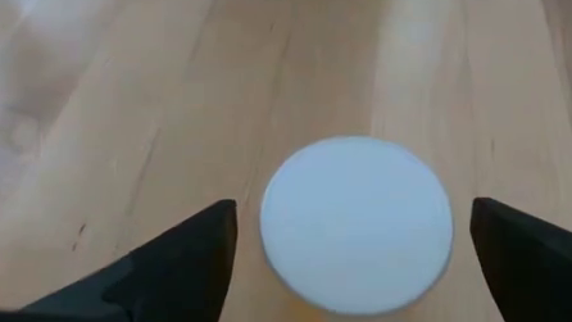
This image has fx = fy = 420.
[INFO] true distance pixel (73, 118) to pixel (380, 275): 161 mm
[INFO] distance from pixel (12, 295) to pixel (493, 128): 199 mm
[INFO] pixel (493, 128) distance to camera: 179 mm
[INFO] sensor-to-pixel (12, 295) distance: 154 mm
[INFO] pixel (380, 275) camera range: 89 mm
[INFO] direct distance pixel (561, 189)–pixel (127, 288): 168 mm
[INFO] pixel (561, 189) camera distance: 162 mm
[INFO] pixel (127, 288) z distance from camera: 65 mm
